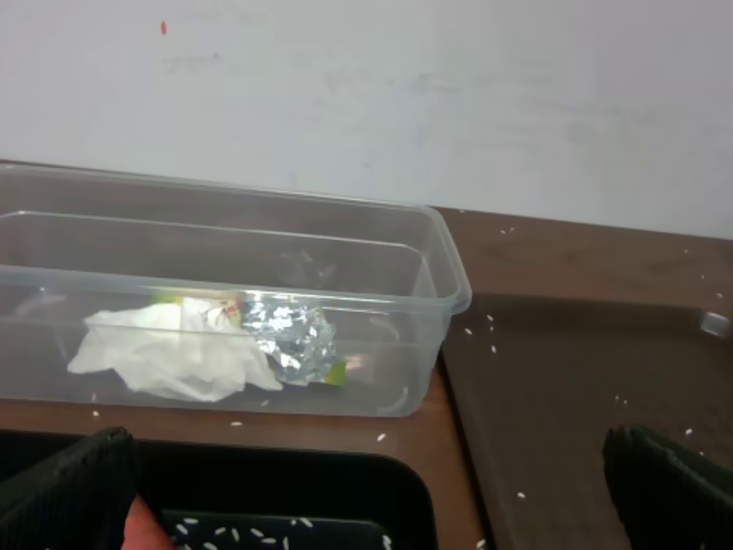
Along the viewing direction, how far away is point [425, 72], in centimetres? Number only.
54
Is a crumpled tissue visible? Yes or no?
Yes
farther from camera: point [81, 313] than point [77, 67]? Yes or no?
No
